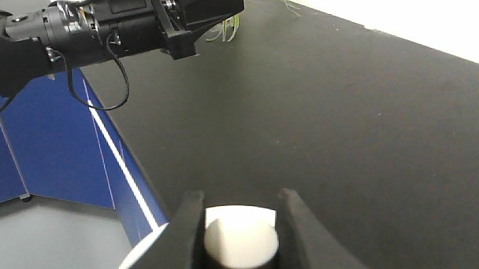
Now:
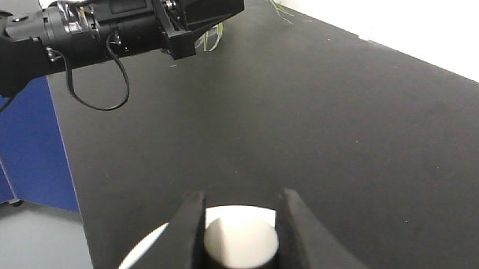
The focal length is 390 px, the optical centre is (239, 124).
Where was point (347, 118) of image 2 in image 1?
[365, 96]
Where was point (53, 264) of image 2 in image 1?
[70, 253]
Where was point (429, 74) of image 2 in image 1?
[432, 58]
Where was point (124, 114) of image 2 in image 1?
[161, 97]
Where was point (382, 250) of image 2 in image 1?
[415, 198]
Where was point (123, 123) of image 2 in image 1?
[163, 104]
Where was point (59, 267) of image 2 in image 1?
[76, 256]
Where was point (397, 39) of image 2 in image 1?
[400, 28]
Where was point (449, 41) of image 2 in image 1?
[449, 28]
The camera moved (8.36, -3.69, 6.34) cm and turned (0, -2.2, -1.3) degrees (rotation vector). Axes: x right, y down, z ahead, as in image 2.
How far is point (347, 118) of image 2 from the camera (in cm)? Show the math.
In image 1: (365, 96)
Lens distortion: small
With the camera's turn undone = (365, 96) rotated by (0, 2.2, 1.3) degrees = (382, 99)
Disparity in x = 382 − 347 = 35 px
Pixels from centre = 382 − 239 = 143 px
Depth = (focal length × move right − pixels from centre × move ahead) ÷ disparity = (390 × 8.36 − 143 × 6.34) ÷ 35 = (3260.4 − 906.62) ÷ 35 = 2353.78 ÷ 35 = 67.3 cm
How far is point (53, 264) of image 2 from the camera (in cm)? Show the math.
In image 1: (70, 253)
Lens distortion: small
With the camera's turn undone = (70, 253) rotated by (0, 2.2, 1.3) degrees = (85, 247)
Disparity in x = 85 − 53 = 32 px
Pixels from centre = 85 − 239 = -154 px
Depth = (focal length × move right − pixels from centre × move ahead) ÷ disparity = (390 × 8.36 − (-154) × 6.34) ÷ 32 = (3260.4 − (-976.36)) ÷ 32 = 4236.76 ÷ 32 = 132.4 cm
